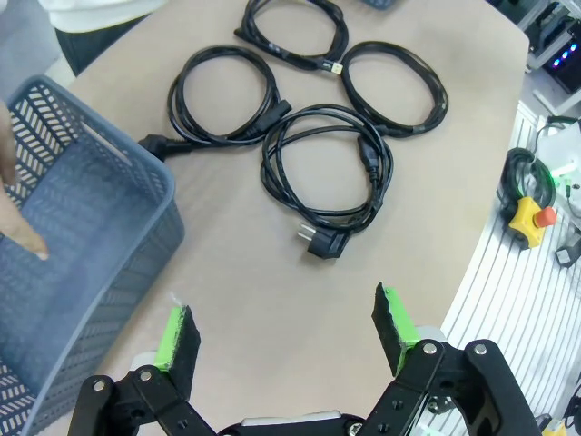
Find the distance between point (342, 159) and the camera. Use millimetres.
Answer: 399 millimetres
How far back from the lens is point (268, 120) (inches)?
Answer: 14.5 inches
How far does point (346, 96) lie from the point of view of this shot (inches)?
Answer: 16.8 inches
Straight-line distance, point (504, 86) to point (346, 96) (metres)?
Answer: 0.349 metres
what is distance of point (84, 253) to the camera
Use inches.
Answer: 12.7 inches
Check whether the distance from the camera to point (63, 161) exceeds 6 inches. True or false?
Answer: True
